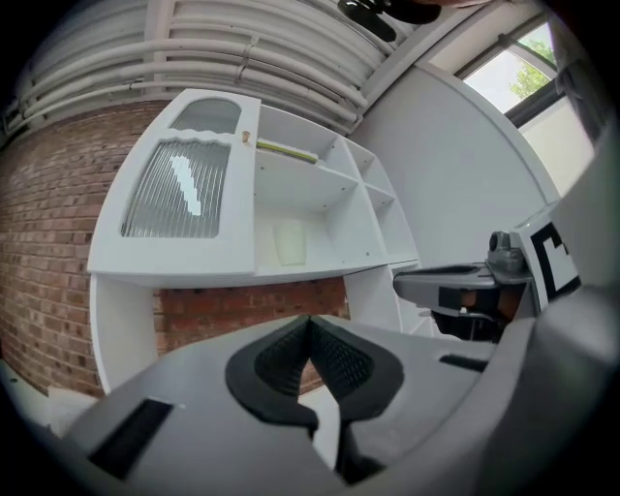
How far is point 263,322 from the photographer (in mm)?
487

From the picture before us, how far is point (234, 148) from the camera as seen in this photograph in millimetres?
277

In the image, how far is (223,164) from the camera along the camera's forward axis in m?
0.260

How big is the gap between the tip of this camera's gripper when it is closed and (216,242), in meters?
0.195

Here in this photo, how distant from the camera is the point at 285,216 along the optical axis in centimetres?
59.3

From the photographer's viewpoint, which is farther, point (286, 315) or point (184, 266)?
point (286, 315)

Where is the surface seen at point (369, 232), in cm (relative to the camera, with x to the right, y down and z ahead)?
(20.8, -5.2, 48.7)

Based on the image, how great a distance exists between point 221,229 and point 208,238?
26 mm

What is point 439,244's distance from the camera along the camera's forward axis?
715mm

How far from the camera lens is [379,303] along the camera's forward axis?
459 mm

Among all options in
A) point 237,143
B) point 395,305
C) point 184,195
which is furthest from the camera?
point 395,305

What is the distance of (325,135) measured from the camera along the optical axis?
595mm

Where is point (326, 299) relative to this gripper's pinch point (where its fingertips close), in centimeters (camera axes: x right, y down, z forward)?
(7.1, 19.1, 53.6)

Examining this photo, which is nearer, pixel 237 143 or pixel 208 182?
pixel 208 182

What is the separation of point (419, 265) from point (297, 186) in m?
0.632

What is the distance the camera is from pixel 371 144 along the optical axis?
1.105m

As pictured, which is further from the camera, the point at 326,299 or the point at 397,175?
the point at 397,175

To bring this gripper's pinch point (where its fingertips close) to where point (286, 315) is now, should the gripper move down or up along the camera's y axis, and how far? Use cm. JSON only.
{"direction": "down", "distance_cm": 21.5}

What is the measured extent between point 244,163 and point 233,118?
0.208m

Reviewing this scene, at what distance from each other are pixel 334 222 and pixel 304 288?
319 mm

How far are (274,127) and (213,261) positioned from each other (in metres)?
0.622

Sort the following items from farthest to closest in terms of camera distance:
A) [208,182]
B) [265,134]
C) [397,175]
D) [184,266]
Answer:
1. [397,175]
2. [265,134]
3. [208,182]
4. [184,266]

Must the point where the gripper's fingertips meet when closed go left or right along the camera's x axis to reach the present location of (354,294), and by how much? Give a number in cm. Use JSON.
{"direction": "right", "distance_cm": 17.2}

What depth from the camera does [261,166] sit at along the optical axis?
1.240 ft

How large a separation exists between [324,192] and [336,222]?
5.77 inches

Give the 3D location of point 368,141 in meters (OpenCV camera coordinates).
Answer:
(0.543, -0.971, 1.127)

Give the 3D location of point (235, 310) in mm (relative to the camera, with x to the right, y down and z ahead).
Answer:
(-258, 223, 456)
